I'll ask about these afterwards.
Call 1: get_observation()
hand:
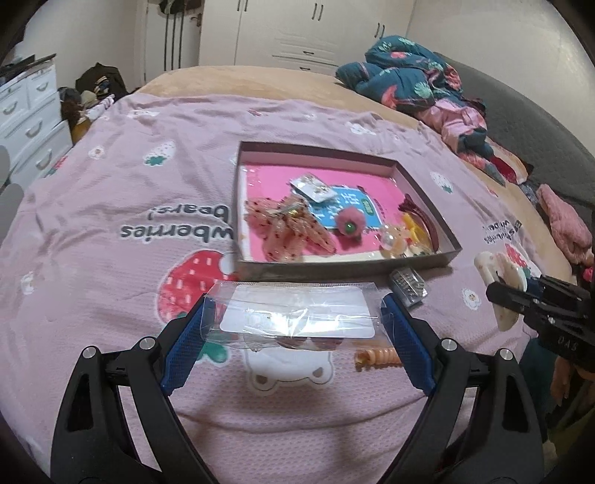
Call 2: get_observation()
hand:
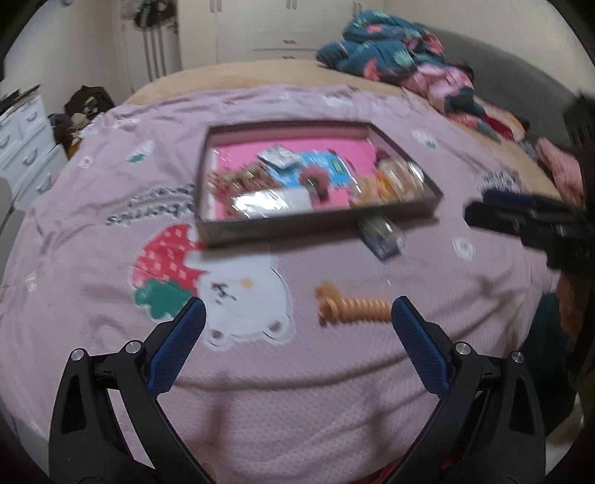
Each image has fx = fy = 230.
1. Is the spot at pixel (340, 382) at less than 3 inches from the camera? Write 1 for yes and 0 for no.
0
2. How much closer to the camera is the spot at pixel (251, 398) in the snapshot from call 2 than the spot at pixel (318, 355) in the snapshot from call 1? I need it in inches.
1.8 inches
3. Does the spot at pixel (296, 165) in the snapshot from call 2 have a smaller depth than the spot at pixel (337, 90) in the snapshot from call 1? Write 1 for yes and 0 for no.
1
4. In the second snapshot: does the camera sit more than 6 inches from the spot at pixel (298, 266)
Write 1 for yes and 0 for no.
1
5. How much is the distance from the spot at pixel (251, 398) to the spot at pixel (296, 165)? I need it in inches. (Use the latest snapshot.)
11.3 inches
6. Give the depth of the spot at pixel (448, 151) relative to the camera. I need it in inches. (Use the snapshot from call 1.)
25.4 inches
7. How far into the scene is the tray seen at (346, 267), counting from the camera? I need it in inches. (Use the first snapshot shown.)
8.6 inches
